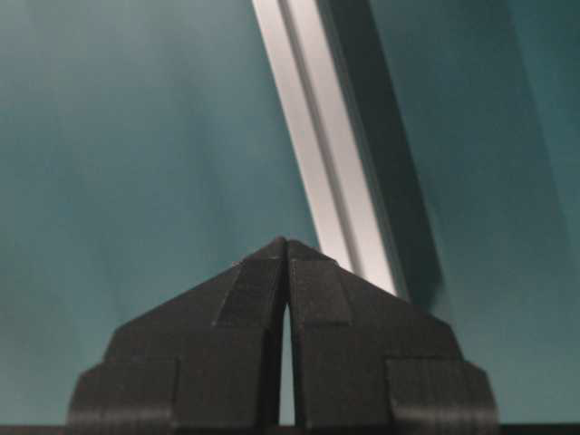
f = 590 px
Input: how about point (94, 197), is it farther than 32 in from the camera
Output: No.
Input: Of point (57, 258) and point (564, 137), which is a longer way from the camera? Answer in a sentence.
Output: Measured from the camera, the farther of point (57, 258) and point (564, 137) is point (57, 258).
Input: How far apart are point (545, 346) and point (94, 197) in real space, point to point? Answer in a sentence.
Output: Point (545, 346) and point (94, 197) are 11.1 in apart.
